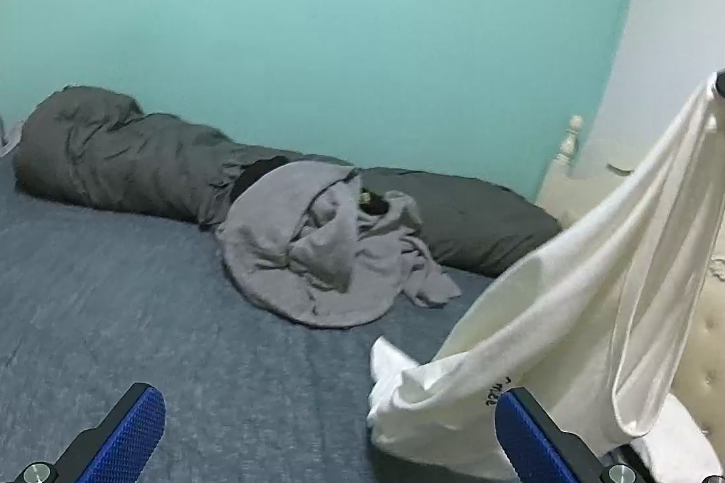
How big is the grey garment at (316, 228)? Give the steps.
Real size ≈ 39.2 cm
Edge pixels: (284, 166), (365, 322)
Apparent size = √((365 - 284)² + (322 - 166)²) = 176 px
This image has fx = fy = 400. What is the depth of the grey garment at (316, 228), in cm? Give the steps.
Distance = focal length · real size / apparent size = 400 · 39.2 / 176 = 89.1 cm
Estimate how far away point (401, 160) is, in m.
1.377
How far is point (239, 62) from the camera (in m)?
1.140
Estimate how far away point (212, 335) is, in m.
0.678
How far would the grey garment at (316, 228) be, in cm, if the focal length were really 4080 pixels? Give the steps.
Distance = focal length · real size / apparent size = 4080 · 39.2 / 176 = 908.7 cm
